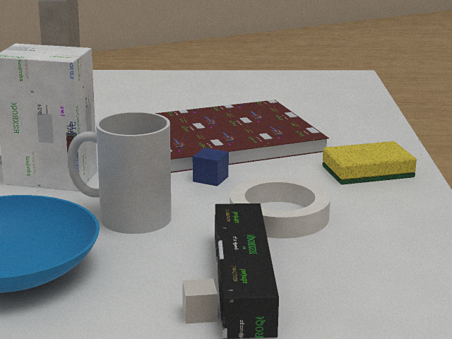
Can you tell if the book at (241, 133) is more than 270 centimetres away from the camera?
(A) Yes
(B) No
B
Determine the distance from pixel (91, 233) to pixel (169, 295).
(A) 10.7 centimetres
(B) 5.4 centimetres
A
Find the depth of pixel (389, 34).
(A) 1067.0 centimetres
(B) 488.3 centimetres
B
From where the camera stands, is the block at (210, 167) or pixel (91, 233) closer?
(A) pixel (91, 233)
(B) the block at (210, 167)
A
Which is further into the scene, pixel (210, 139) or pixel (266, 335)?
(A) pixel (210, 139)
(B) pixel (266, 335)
A
